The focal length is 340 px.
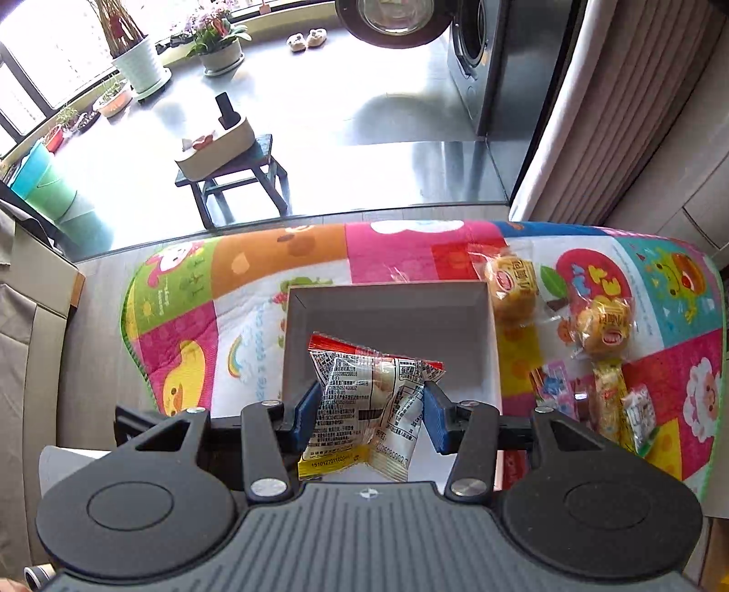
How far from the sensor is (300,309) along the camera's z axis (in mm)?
356

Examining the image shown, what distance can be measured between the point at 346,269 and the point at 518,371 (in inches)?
9.11

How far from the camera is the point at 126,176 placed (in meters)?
1.325

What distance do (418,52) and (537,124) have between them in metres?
1.198

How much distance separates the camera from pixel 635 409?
0.273 meters

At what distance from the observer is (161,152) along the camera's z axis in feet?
4.440

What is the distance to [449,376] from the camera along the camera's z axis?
34.5cm

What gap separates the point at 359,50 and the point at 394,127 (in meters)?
0.775

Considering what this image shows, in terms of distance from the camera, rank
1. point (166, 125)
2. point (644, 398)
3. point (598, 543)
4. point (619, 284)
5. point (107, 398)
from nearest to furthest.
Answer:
point (598, 543)
point (644, 398)
point (619, 284)
point (107, 398)
point (166, 125)

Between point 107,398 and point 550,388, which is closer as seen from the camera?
point 550,388

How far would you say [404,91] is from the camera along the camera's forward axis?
4.236 ft

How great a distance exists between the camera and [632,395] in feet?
0.938

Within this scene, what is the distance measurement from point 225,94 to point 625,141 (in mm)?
1077

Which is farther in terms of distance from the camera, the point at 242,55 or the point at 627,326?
the point at 242,55

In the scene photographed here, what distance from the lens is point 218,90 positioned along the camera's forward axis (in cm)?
149.0

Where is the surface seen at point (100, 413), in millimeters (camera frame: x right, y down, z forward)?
(-950, 370, 889)

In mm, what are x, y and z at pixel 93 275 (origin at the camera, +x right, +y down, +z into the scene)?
(-1161, -145, 1090)

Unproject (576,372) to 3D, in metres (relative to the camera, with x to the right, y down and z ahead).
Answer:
(0.228, 0.069, 0.316)

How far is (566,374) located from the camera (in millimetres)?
316

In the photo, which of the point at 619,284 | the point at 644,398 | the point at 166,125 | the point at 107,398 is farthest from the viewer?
the point at 166,125

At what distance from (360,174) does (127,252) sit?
0.975 metres

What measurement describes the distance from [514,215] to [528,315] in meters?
0.661

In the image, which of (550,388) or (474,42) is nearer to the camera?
(550,388)
